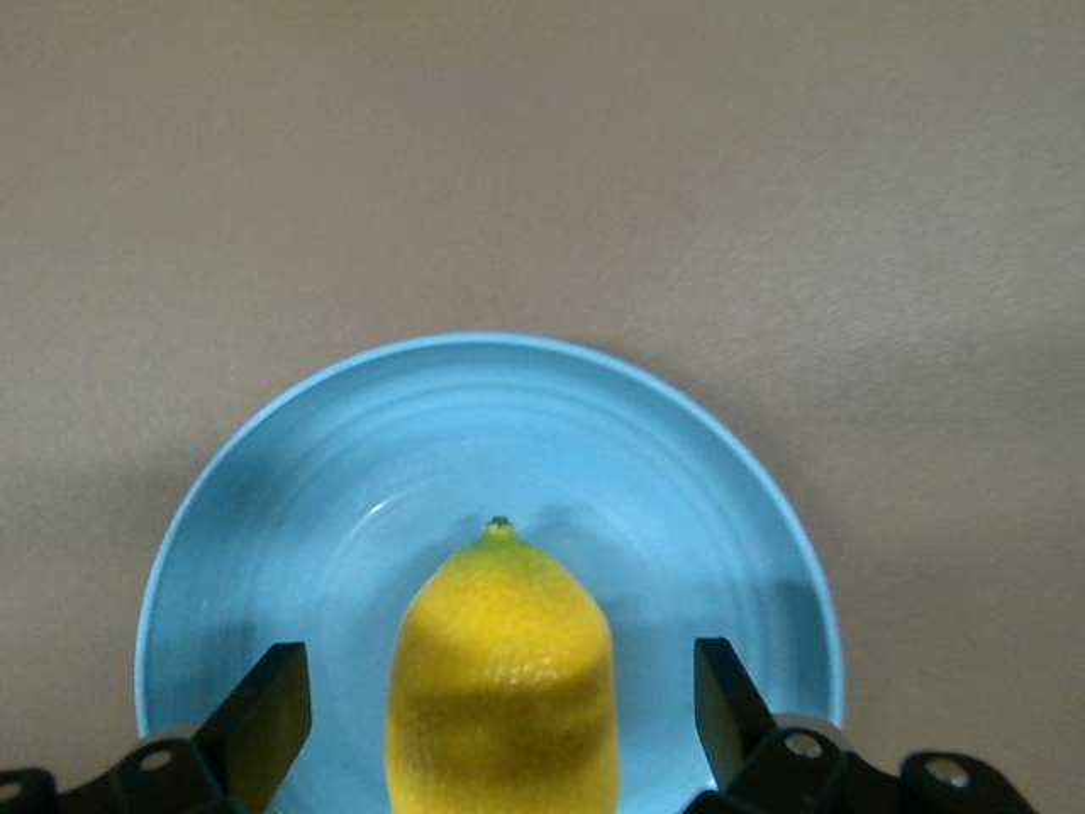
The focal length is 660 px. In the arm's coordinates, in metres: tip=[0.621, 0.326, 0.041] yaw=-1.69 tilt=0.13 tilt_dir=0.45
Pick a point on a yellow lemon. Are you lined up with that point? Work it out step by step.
Yellow lemon: pixel (504, 680)
Where the gripper would land: (503, 648)
Gap right in the picture: about 0.002 m
Gap up in the picture: about -0.002 m
Picture right, in the arm's axes = (cos(yaw), sin(yaw)) = (cos(-1.69), sin(-1.69)) = (-0.119, -0.993)
Picture up, in the arm's axes = (-sin(yaw), cos(yaw)) = (0.993, -0.119)
Move = gap right * picture right + gap up * picture up = 0.002 * (-0.119, -0.993) + (-0.002) * (0.993, -0.119) = (-0.002, -0.002) m
Goal = tip + move = (0.621, 0.326) + (-0.002, -0.002) = (0.619, 0.324) m
Length of the move = sqrt((-0.002)^2 + (-0.002)^2) = 0.003 m
Lined up (within 0.02 m)? 0.003 < 0.02, so yes
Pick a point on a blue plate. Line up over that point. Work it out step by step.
Blue plate: pixel (307, 492)
Where the gripper would land: (503, 648)
Gap right in the picture: about -0.063 m
Gap up in the picture: about 0.035 m
Picture right, in the arm's axes = (cos(yaw), sin(yaw)) = (cos(-1.69), sin(-1.69)) = (-0.119, -0.993)
Picture up, in the arm's axes = (-sin(yaw), cos(yaw)) = (0.993, -0.119)
Move = gap right * picture right + gap up * picture up = -0.063 * (-0.119, -0.993) + 0.035 * (0.993, -0.119) = (0.042, 0.058) m
Goal = tip + move = (0.621, 0.326) + (0.042, 0.058) = (0.663, 0.384) m
Length of the move = sqrt(0.042^2 + 0.058^2) = 0.072 m
Lined up before the move (within 0.02 m)? 0.072 >= 0.02, so no
